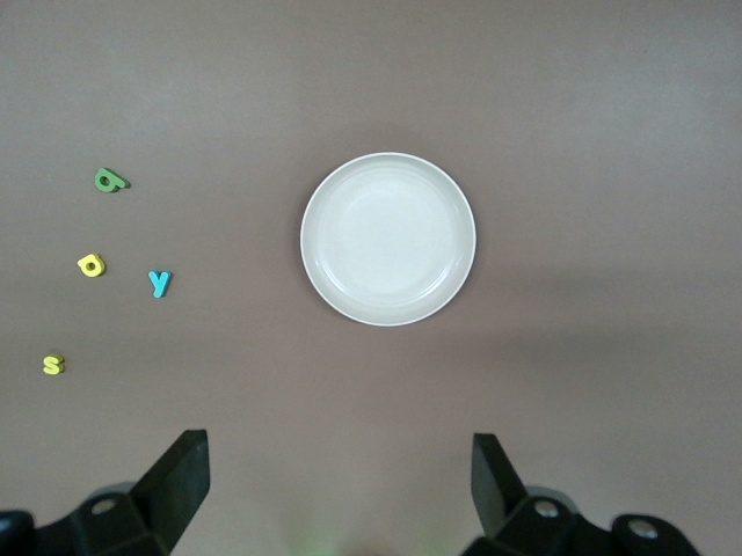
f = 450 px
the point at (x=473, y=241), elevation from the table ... 3 centimetres
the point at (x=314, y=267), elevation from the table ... 2 centimetres
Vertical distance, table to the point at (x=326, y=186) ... 2 centimetres
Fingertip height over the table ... 38 centimetres
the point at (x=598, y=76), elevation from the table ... 0 centimetres
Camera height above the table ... 53 centimetres
